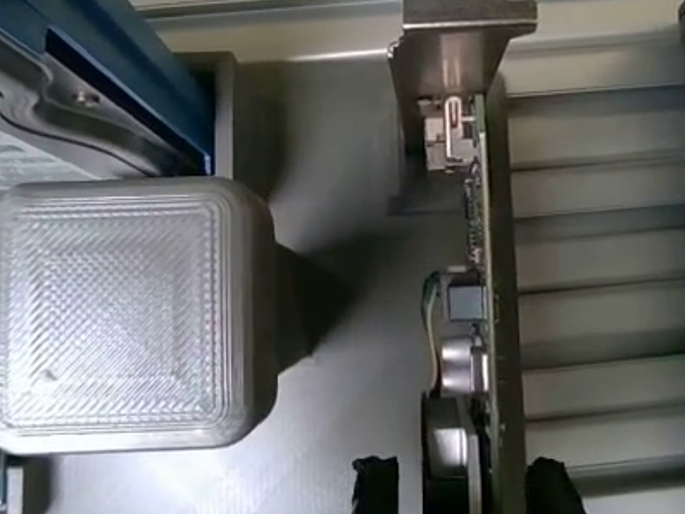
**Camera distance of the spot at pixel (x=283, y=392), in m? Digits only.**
0.211

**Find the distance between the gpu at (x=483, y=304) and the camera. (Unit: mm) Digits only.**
131

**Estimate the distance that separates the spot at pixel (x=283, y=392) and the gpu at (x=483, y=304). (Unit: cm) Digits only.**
9.7

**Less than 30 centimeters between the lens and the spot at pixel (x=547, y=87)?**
yes

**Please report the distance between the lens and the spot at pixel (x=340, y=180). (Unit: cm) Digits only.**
21.5

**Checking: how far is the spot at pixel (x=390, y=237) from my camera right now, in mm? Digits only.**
213

